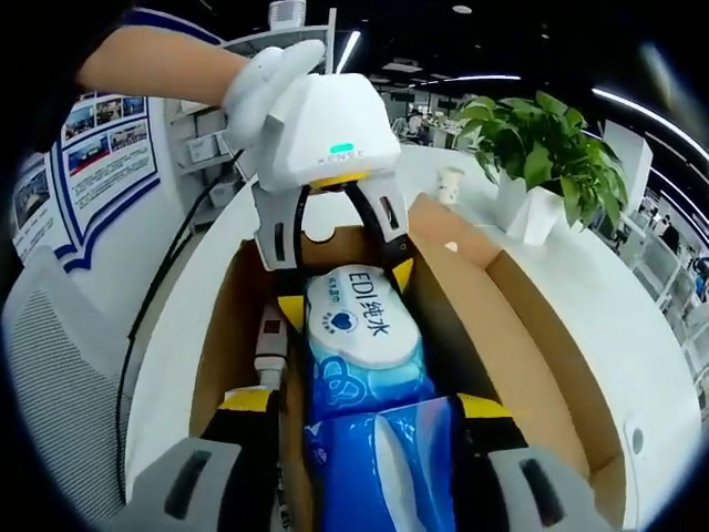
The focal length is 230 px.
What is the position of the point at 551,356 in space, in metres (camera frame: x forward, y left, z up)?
(0.179, -0.195, -0.074)

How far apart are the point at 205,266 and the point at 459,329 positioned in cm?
36.1

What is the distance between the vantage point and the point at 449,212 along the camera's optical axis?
223 millimetres

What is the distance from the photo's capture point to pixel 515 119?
26.9cm

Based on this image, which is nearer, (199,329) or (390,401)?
(390,401)

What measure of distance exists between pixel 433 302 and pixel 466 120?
1.360 feet

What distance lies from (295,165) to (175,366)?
24.5cm

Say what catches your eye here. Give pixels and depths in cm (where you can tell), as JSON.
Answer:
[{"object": "open box", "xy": [522, 333], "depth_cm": 20.4}, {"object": "wipes pack", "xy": [361, 328], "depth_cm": 15.5}, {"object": "plant", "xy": [547, 150]}]

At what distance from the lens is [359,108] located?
7.8 centimetres

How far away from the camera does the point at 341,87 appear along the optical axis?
74 millimetres

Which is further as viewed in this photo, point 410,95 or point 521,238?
point 410,95

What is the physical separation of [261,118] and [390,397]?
0.16 metres

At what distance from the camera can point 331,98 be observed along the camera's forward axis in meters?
0.07

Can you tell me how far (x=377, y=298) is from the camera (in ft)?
0.59

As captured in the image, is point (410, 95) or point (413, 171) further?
point (410, 95)

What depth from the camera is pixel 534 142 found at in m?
0.25

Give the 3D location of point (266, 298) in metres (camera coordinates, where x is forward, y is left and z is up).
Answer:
(0.220, 0.098, -0.013)

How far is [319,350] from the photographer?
146mm
